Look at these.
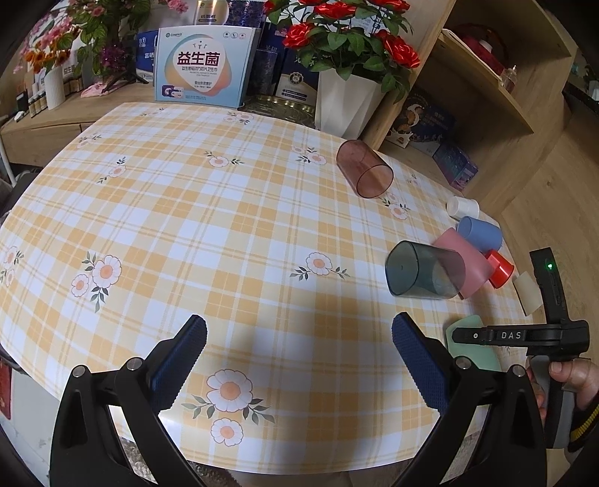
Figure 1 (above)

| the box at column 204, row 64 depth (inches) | 16.1 |
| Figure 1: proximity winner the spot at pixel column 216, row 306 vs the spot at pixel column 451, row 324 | spot at pixel column 216, row 306 |
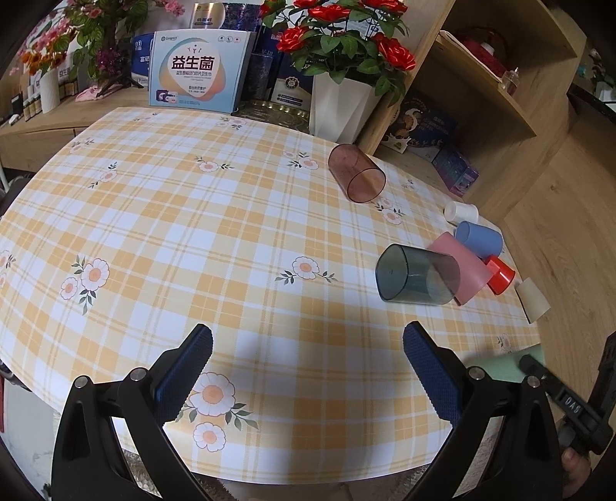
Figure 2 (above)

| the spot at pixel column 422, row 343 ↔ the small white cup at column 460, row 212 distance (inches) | 18.4 |
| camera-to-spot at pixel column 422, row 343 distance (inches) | 3.5 |
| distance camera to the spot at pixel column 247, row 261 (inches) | 9.7 |
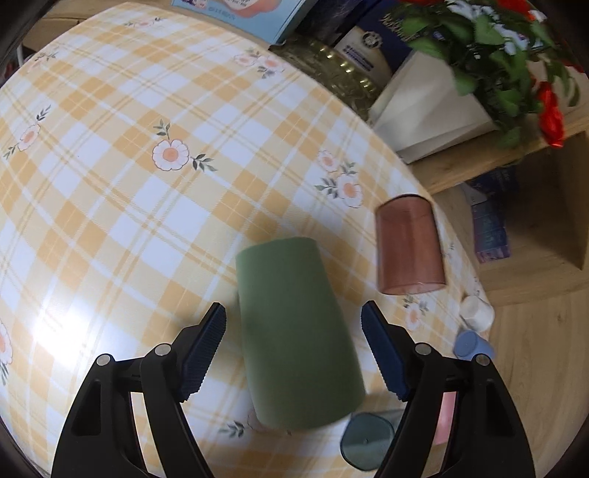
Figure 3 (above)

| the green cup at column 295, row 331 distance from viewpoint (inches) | 4.0 |
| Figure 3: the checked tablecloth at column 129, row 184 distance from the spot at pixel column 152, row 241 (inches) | 1.9 |
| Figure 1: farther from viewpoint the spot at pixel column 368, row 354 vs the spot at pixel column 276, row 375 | spot at pixel column 368, row 354 |
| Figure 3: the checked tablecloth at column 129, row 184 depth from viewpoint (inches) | 5.0 |
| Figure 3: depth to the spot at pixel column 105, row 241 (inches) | 4.4 |
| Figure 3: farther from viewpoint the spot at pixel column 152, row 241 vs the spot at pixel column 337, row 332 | spot at pixel column 152, row 241 |
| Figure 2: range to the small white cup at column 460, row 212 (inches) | 17.0 |
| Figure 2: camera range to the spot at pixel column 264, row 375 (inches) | 7.2 |
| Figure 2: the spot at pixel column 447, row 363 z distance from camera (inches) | 2.8 |
